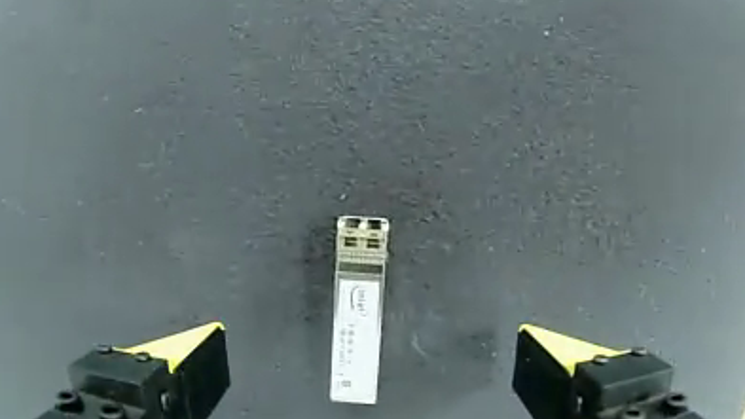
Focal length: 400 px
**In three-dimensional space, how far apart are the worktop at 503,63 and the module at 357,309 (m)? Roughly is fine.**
They're about 0.09 metres apart.

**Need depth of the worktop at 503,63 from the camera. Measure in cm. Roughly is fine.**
Somewhere near 12 centimetres.

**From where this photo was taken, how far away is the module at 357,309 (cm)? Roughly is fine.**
The camera is 11 centimetres from the module at 357,309.

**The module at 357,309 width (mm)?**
About 14 millimetres across.

